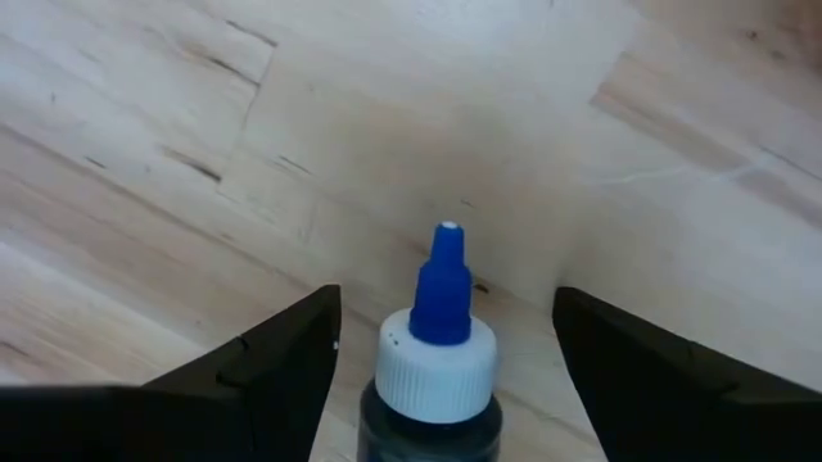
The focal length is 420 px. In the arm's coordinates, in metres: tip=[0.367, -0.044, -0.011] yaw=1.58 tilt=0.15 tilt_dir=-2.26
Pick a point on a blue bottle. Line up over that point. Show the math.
Blue bottle: at (434, 348)
Spot straight below the gripper: (452, 305)
Gap right in the image ~ -0.003 m
Gap up in the image ~ 0.002 m
Image right, in the arm's axes = (cos(yaw), sin(yaw)) = (cos(1.58), sin(1.58)) = (-0.009, 1.000)
Image up, in the arm's axes = (-sin(yaw), cos(yaw)) = (-1.000, -0.009)
Move = gap right * image right + gap up * image up = -0.003 * (-0.009, 1.000) + 0.002 * (-1.000, -0.009) = (-0.002, -0.003) m
New position = tip + move = (0.367, -0.044) + (-0.002, -0.003) = (0.365, -0.047) m
Length of the move = sqrt((-0.002)**2 + (-0.003)**2) = 0.004 m
Lined up before moving (within 0.02 m)? 0.004 < 0.02, so yes
